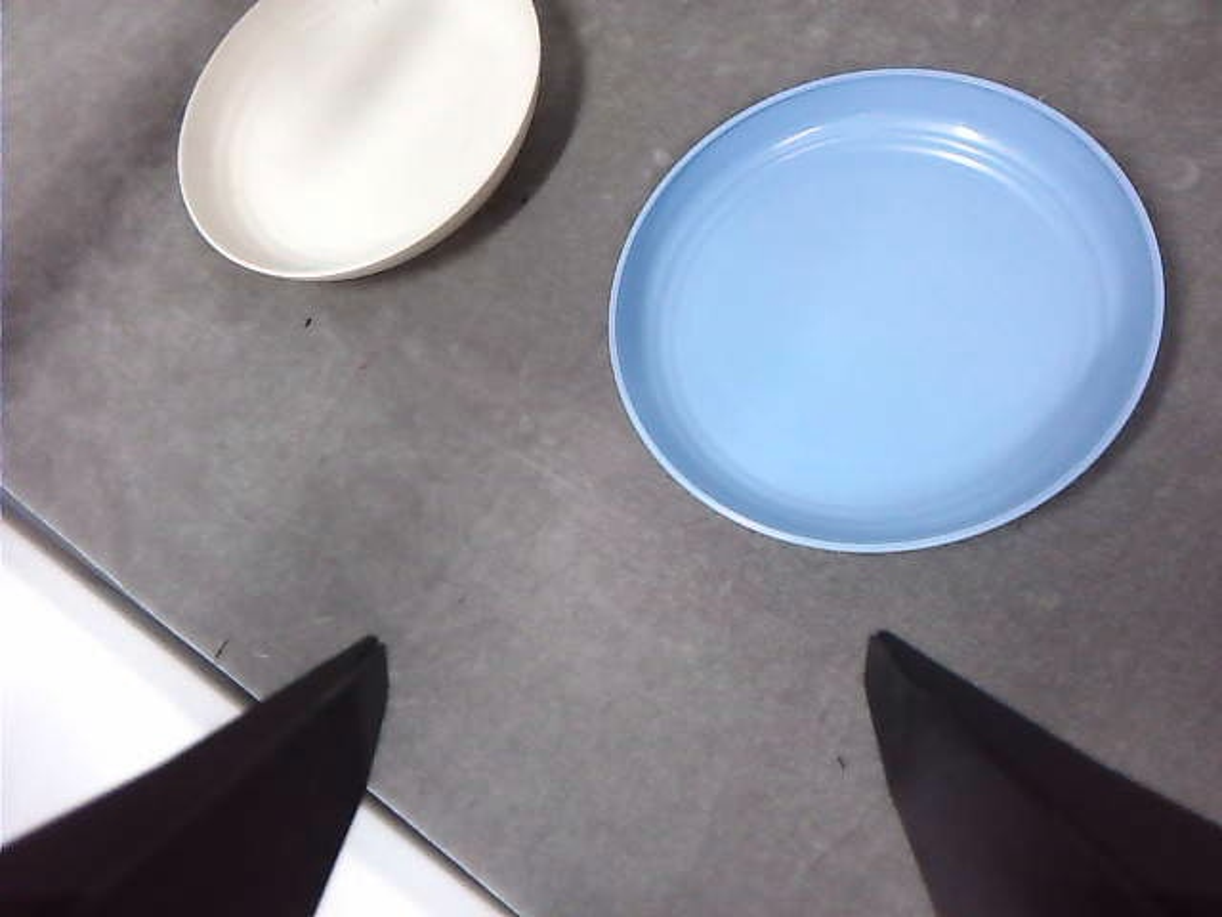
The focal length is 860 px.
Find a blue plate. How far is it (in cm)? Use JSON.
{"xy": [888, 308], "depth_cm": 34.4}
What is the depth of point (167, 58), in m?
0.52
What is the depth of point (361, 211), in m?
0.42
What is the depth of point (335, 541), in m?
0.38
